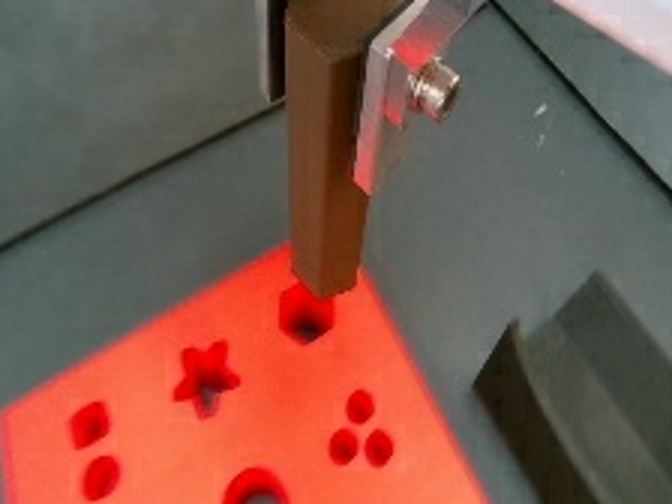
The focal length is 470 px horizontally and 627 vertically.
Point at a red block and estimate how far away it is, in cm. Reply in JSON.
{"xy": [142, 460], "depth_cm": 26.5}
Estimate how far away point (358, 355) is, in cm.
29.3
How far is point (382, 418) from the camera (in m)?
0.275
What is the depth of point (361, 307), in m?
0.308
